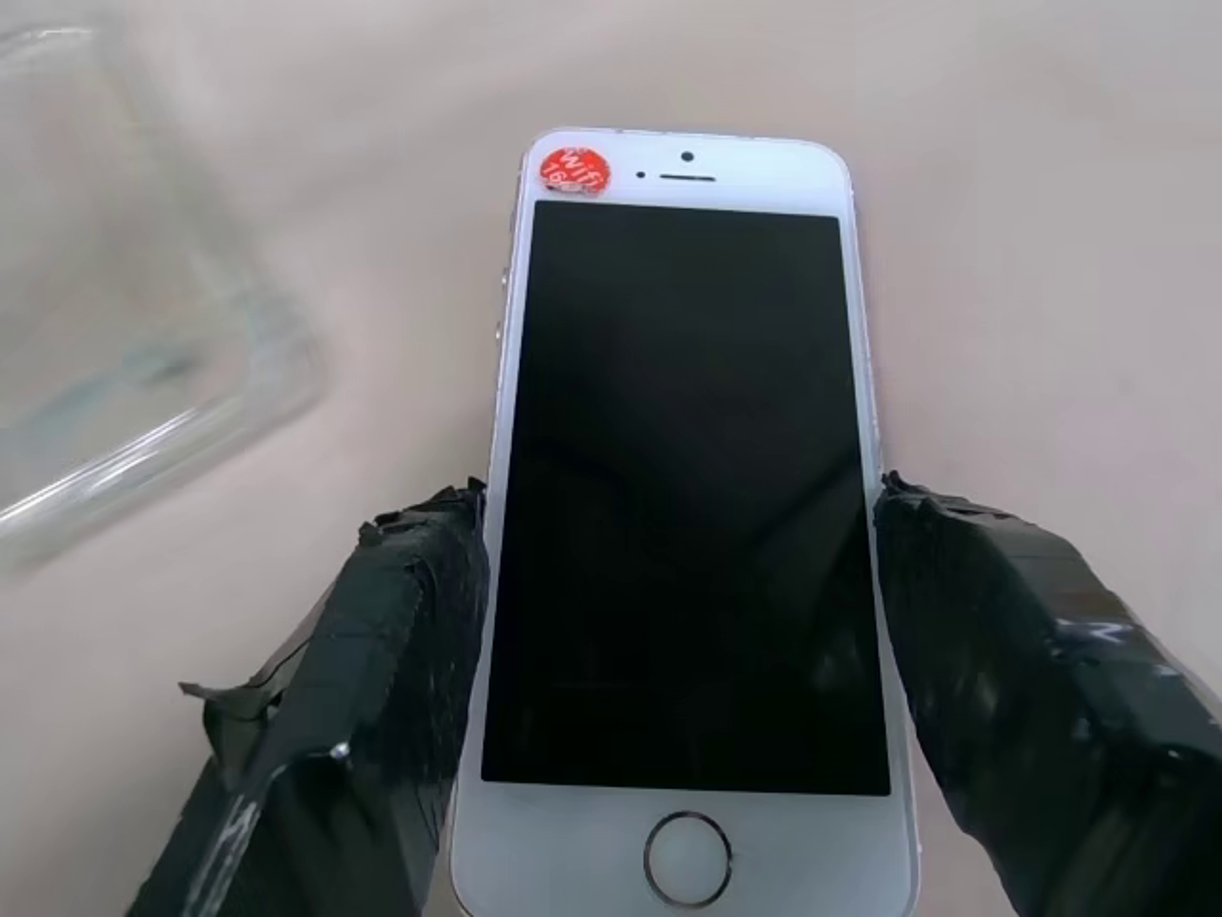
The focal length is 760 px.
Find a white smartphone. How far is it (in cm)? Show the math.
Position in the image: (688, 497)
Endpoints: (487, 522), (873, 522)
Size in the image = 873 − 487 = 386 px
True size ≈ 5.2 cm
Depth = focal length × true size ÷ size in the image = 760 × 5.2 ÷ 386 = 10.2 cm
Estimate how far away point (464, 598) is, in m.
0.09
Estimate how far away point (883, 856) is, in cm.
8.7
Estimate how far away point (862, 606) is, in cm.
9.6
